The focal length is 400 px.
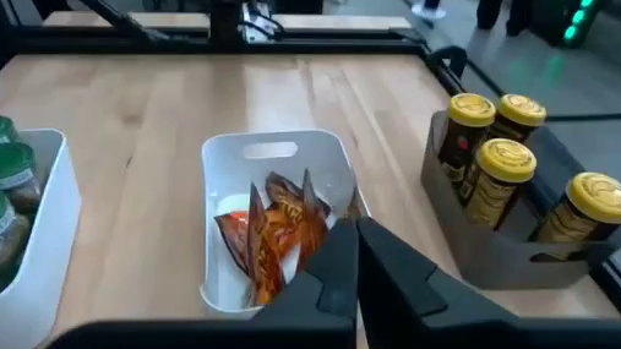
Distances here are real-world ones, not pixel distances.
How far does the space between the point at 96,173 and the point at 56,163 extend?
0.401 feet

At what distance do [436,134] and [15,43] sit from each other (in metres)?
0.687

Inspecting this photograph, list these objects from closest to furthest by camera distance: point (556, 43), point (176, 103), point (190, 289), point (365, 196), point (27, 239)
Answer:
point (27, 239), point (190, 289), point (365, 196), point (176, 103), point (556, 43)

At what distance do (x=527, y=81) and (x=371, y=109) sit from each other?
8.594ft

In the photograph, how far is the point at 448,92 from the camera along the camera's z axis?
0.670m

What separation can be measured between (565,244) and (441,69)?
45.0cm

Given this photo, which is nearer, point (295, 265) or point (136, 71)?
point (295, 265)

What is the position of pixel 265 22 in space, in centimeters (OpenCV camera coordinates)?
(-8.9, -29.8, 77.3)

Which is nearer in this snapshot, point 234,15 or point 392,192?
point 392,192

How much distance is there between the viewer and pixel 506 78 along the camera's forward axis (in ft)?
8.926

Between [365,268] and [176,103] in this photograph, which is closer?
[365,268]

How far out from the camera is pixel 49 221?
1.060 ft

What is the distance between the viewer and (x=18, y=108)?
1.799ft

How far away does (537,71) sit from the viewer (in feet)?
9.464

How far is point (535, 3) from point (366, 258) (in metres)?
4.176

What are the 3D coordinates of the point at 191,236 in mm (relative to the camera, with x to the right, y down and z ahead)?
(-122, 64, 406)

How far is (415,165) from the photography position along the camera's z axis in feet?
1.692

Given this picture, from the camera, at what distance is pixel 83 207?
42.3 cm

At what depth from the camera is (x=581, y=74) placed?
2.914 meters

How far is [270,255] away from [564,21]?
385.5cm

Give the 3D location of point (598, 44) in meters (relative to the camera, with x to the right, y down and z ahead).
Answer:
(2.513, -1.133, 3.389)

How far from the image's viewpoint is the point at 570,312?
0.371 meters

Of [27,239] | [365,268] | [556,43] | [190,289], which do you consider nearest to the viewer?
[365,268]
